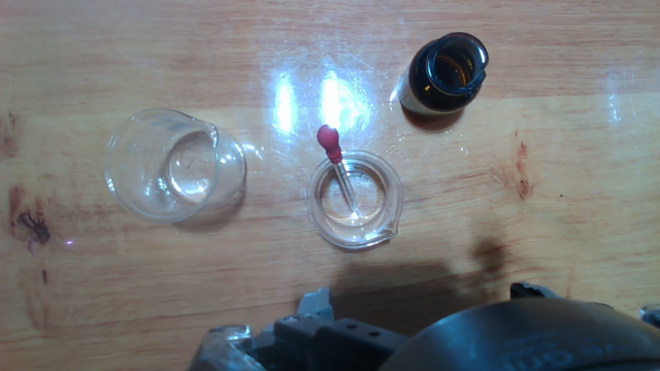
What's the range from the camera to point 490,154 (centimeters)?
The camera is 42.3 cm from point 490,154.
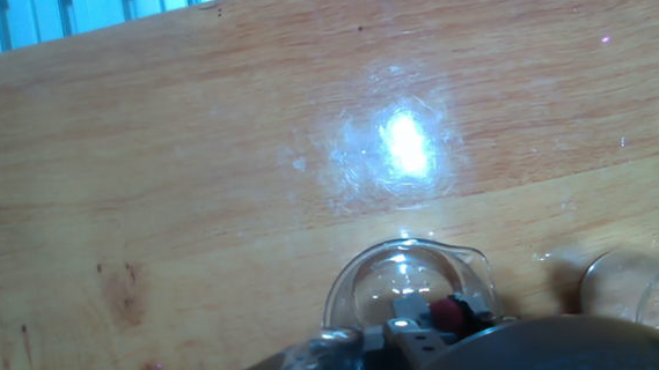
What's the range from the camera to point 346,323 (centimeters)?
The camera is 32.9 cm from point 346,323.
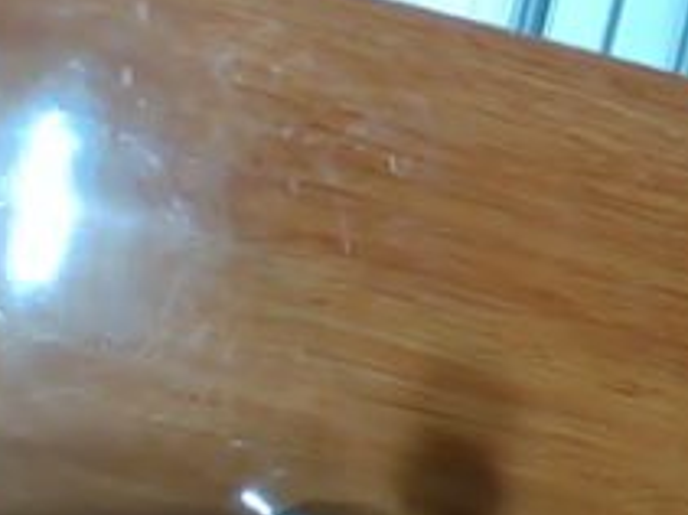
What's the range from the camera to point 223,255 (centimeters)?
The camera is 36.8 cm from point 223,255.
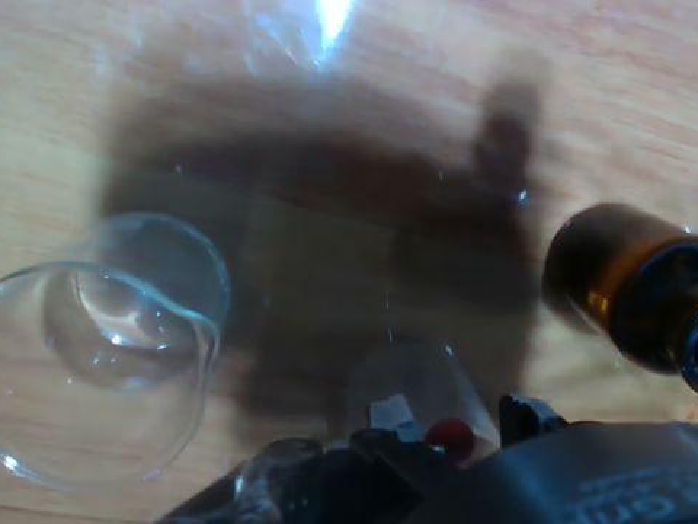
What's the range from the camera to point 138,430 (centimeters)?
The camera is 32.5 cm from point 138,430.
